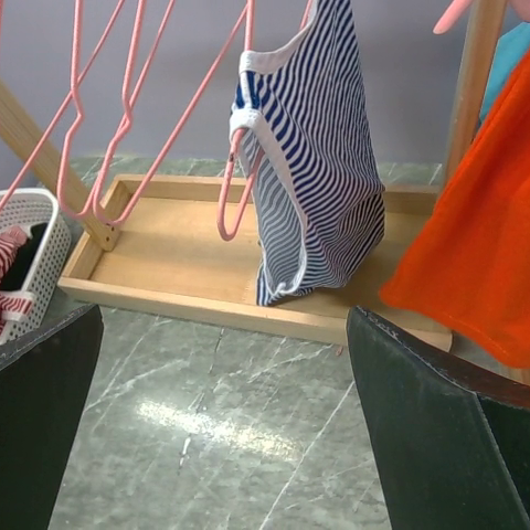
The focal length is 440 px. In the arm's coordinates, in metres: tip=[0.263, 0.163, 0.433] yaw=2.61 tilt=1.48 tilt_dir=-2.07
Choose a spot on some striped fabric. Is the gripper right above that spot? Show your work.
Striped fabric: pixel (300, 99)
Where the gripper would land: (337, 483)
Gap right in the image ≈ 0.030 m (as if seen from straight overhead; perspective puts the point's pixel left of the landing spot)
Gap up in the image ≈ 0.211 m
Image right, in the arm's axes = (cos(yaw), sin(yaw)) = (cos(2.61), sin(2.61)) = (-0.862, 0.507)
Image up, in the arm's axes = (-sin(yaw), cos(yaw)) = (-0.507, -0.862)
Move = gap right * image right + gap up * image up = 0.030 * (-0.862, 0.507) + 0.211 * (-0.507, -0.862) = (-0.133, -0.167) m
Target = tip + move = (0.263, 0.163) + (-0.133, -0.167) = (0.130, -0.004) m
Length of the move = sqrt((-0.133)^2 + (-0.167)^2) = 0.213 m
Lined up (within 0.02 m)? 0.213 >= 0.02, so no
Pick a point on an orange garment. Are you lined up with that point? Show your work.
Orange garment: pixel (491, 267)
Where the gripper would land: (337, 483)
Gap right in the image ≈ 0.152 m
Gap up in the image ≈ 0.115 m
Image right, in the arm's axes = (cos(yaw), sin(yaw)) = (cos(2.61), sin(2.61)) = (-0.862, 0.507)
Image up, in the arm's axes = (-sin(yaw), cos(yaw)) = (-0.507, -0.862)
Move = gap right * image right + gap up * image up = 0.152 * (-0.862, 0.507) + 0.115 * (-0.507, -0.862) = (-0.189, -0.022) m
Target = tip + move = (0.263, 0.163) + (-0.189, -0.022) = (0.074, 0.141) m
Length of the move = sqrt((-0.189)^2 + (-0.022)^2) = 0.190 m
Lined up (within 0.02 m)? 0.190 >= 0.02, so no
